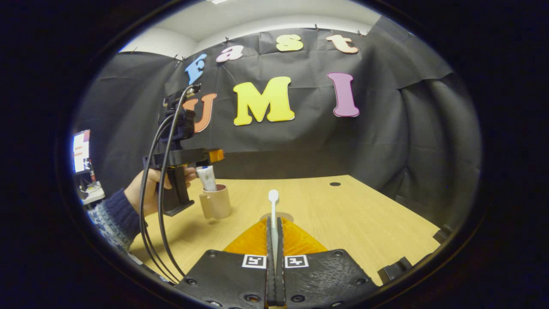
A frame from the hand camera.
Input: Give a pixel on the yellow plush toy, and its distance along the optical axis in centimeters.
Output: Not in view.
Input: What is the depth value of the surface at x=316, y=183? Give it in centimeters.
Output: 65.8
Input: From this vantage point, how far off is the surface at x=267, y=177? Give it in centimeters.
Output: 80.2
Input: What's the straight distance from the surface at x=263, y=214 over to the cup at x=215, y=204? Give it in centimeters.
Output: 14.9
